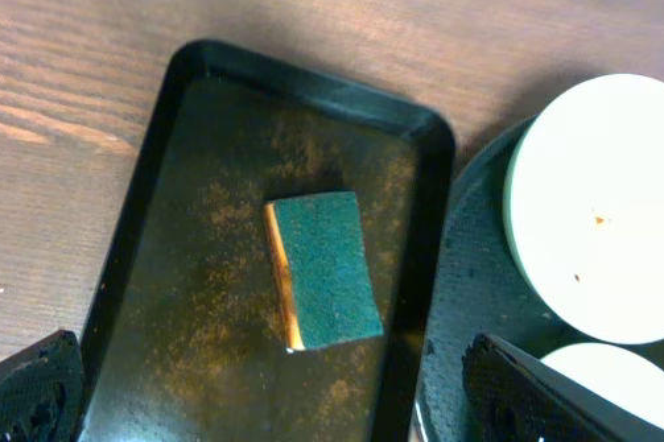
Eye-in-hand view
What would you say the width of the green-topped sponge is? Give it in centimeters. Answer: 5.2cm.
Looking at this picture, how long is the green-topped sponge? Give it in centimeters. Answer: 8.6cm.
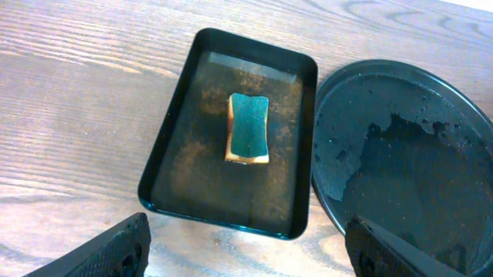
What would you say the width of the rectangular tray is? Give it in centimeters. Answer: 18.7cm.
